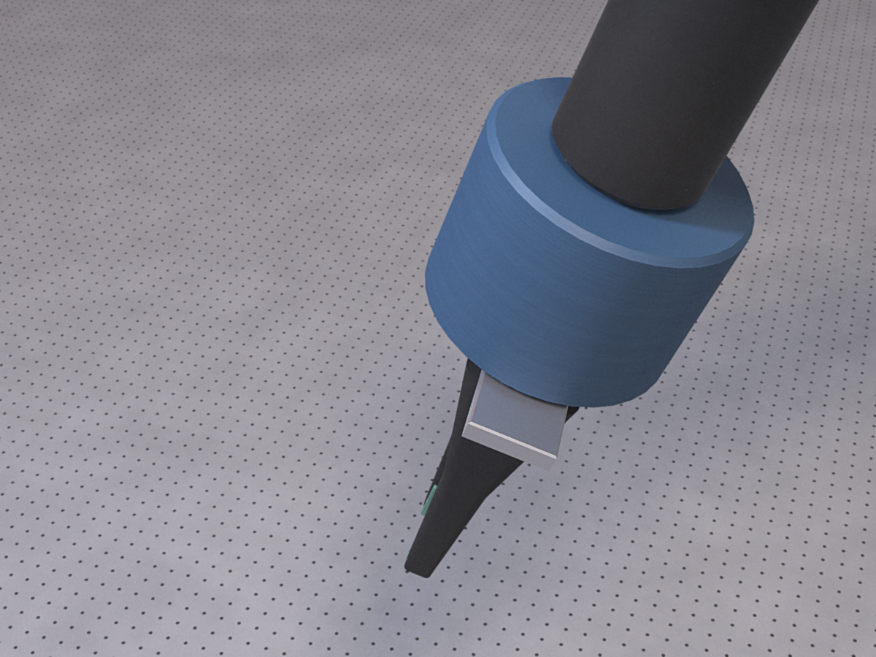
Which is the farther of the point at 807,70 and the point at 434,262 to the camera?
the point at 807,70

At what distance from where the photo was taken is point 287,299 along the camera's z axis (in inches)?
44.77

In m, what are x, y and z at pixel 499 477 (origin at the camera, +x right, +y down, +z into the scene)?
(0.018, 0.043, 0.349)

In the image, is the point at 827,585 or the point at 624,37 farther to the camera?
the point at 827,585

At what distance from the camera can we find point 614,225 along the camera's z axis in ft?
0.93

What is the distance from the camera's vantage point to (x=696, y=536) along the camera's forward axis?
90.1cm

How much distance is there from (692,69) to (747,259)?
0.96 m

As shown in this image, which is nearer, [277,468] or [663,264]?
[663,264]

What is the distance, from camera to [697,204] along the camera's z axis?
0.30 metres

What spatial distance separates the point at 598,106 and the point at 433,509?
146mm

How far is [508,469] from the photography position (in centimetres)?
34.5

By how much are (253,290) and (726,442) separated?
17.97 inches

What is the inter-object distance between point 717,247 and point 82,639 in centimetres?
66.3

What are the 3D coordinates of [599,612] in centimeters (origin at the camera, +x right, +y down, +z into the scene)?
(11.2, 19.6, 84.6)

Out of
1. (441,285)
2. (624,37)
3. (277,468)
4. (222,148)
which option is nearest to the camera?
(624,37)

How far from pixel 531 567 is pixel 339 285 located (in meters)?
0.38

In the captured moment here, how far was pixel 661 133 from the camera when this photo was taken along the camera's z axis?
0.892 feet

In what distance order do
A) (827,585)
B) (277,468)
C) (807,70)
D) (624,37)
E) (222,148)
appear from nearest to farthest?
(624,37), (827,585), (277,468), (222,148), (807,70)

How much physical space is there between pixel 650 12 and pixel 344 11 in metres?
1.46

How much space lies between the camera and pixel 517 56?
1549mm

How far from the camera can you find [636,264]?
0.914 ft

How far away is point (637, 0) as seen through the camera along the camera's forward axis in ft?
0.86

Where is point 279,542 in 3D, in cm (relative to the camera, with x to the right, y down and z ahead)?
(-11.6, 15.7, 89.8)
